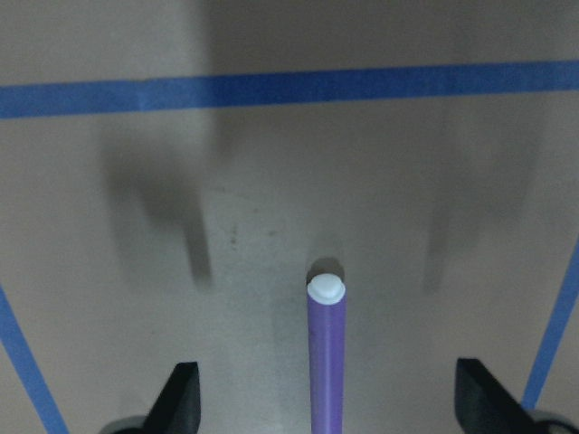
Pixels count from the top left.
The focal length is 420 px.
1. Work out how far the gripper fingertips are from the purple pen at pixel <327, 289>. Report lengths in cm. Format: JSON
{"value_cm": 3.0}
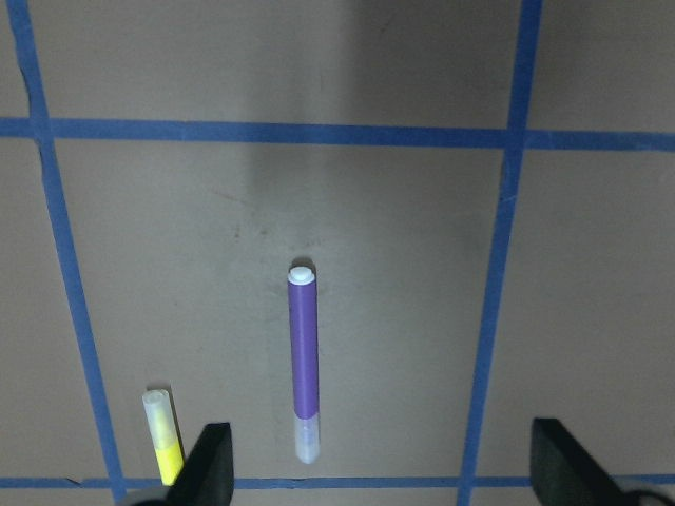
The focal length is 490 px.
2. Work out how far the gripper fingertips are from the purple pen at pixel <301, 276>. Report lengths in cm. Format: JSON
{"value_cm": 11.9}
